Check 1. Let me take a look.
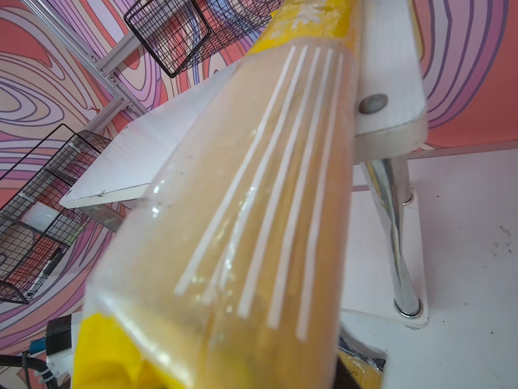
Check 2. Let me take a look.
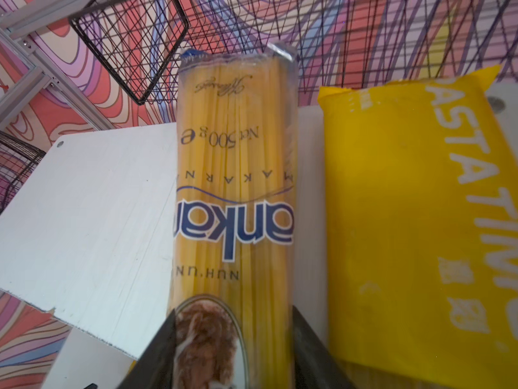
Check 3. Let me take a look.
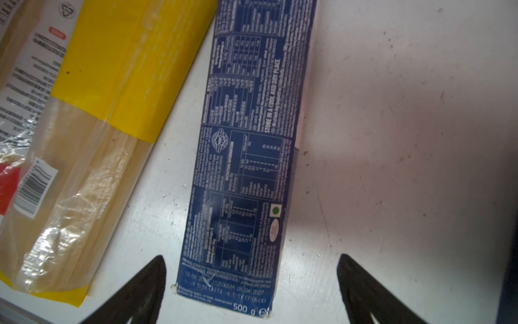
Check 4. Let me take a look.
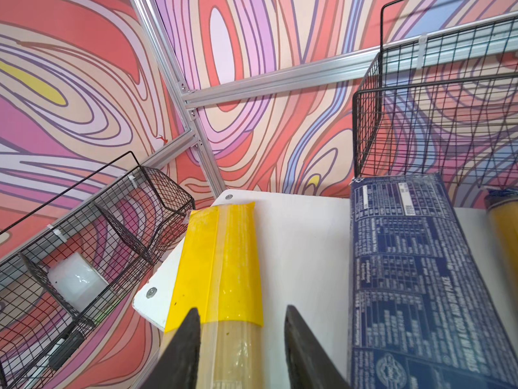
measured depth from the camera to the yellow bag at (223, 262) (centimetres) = 19.9
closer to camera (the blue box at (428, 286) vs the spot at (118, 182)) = blue box at (428, 286)
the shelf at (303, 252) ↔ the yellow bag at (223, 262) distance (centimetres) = 8.1
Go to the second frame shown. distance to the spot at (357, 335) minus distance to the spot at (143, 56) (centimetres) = -31.5
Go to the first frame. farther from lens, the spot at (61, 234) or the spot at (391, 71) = spot at (61, 234)
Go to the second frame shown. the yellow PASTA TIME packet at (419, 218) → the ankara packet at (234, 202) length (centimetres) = 7.8
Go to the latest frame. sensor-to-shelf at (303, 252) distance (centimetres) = 22.2
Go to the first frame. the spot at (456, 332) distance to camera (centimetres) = 29.5
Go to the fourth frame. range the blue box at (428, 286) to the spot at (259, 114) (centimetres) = 43.3
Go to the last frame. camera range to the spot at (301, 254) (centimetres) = 22.1
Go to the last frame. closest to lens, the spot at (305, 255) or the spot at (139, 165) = spot at (305, 255)
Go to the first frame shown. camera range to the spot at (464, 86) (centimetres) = 37.9
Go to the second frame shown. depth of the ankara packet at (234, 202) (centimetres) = 8.5
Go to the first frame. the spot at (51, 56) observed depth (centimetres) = 57.0
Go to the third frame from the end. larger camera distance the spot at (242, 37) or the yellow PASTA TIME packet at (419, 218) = spot at (242, 37)
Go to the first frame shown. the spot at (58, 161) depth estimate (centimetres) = 55.5
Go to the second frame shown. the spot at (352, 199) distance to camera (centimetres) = 11.8
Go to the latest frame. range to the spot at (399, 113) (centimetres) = 36.2
